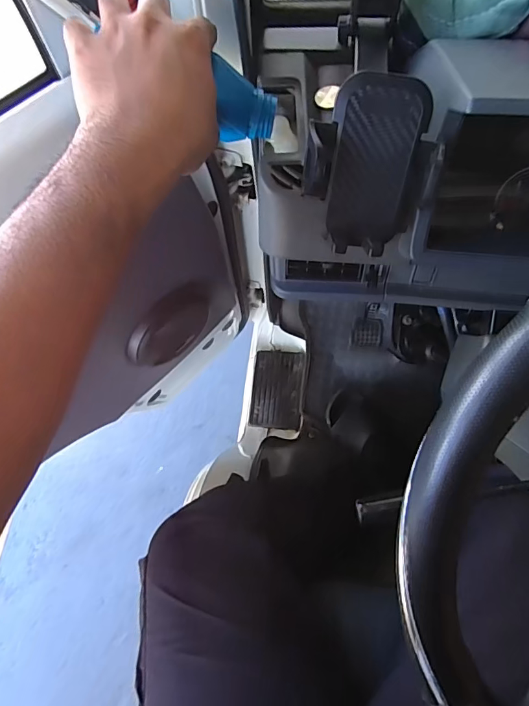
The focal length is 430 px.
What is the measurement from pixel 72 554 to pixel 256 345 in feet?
3.547

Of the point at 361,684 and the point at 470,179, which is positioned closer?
the point at 470,179

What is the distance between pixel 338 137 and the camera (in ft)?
0.931

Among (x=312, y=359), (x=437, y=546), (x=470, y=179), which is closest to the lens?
(x=437, y=546)

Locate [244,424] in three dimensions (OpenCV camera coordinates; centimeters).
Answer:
(-4.6, 17.4, 108.1)

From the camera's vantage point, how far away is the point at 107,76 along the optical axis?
0.260m

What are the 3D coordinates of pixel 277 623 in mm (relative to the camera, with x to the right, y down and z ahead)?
(15, 302, 495)

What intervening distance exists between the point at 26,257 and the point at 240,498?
478 millimetres

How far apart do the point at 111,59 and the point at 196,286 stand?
1.492 ft

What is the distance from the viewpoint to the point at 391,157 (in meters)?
0.290

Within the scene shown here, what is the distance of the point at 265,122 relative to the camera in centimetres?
36.2

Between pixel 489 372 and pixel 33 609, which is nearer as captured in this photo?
pixel 489 372

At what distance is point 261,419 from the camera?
41.34 inches

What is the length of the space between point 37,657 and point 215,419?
94.1 cm

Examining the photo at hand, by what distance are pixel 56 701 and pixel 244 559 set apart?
1423 millimetres

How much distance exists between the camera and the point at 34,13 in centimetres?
32.7

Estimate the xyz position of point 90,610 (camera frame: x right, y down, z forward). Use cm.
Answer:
(-60.0, 89.1, 157.3)

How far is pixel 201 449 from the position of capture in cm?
170.5

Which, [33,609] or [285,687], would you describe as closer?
[285,687]

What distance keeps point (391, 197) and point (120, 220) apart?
0.187 meters

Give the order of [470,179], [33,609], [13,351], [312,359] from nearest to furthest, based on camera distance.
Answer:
1. [13,351]
2. [470,179]
3. [312,359]
4. [33,609]

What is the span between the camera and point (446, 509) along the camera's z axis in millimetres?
229

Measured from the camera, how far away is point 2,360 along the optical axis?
0.210 meters
